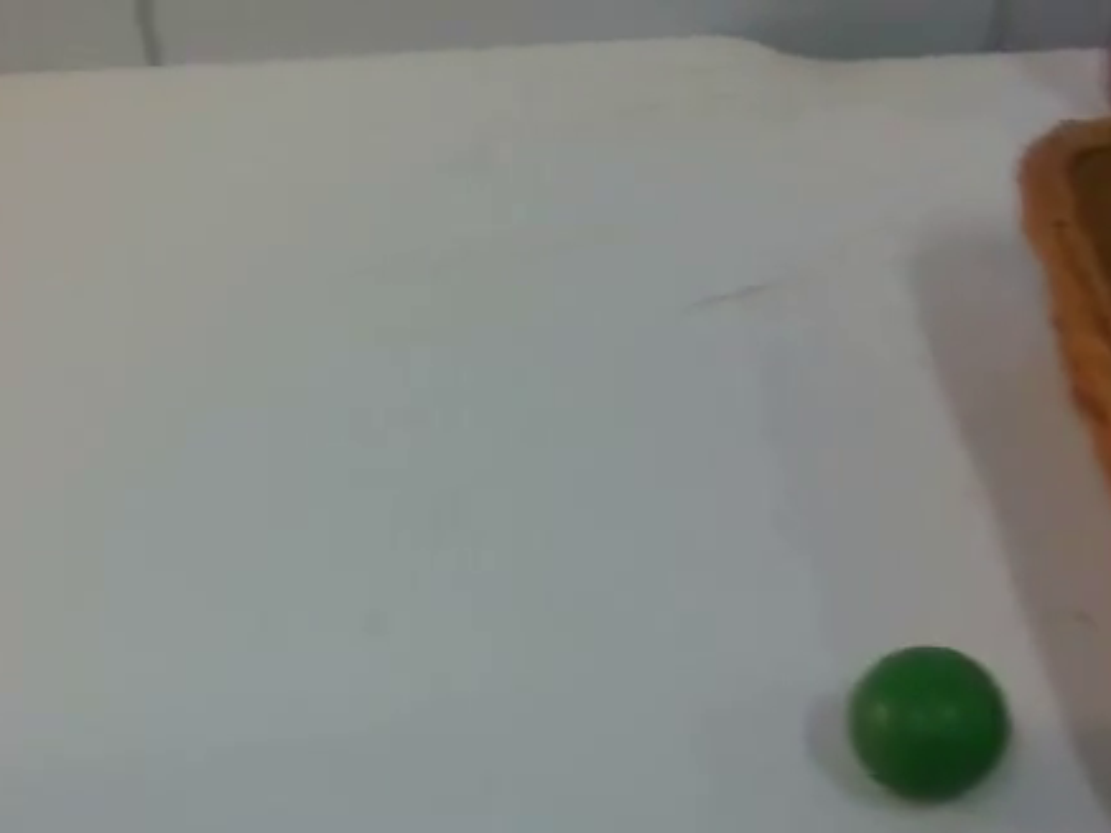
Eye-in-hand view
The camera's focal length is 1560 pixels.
1. Hey, how wide's the ball?
(1) 0.16 m
(2) 0.05 m
(3) 0.11 m
(4) 0.07 m
2
